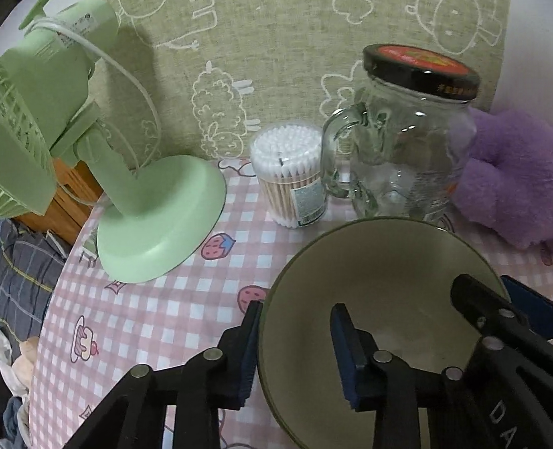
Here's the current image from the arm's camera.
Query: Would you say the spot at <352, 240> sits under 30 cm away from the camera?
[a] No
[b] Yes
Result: b
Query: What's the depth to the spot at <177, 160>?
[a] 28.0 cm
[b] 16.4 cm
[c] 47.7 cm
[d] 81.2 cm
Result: a
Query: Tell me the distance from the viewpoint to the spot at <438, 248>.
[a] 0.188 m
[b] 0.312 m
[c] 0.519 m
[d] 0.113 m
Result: d
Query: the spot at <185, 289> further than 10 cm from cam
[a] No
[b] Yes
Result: b
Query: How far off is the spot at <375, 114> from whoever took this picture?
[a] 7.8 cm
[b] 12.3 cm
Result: b
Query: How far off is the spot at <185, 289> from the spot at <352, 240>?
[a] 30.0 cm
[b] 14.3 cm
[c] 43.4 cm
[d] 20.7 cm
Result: b
